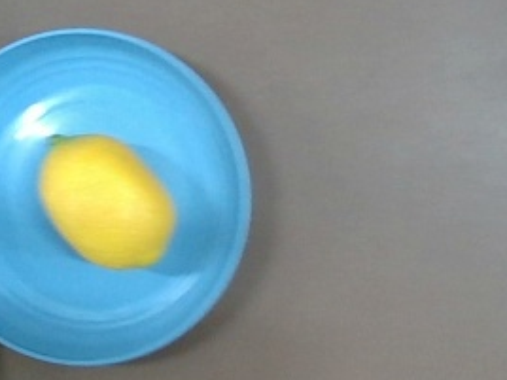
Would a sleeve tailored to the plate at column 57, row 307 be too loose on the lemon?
Yes.
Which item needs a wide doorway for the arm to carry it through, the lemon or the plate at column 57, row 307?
The plate.
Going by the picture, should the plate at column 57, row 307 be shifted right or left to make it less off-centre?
Right.
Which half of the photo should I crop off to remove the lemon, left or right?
Left.
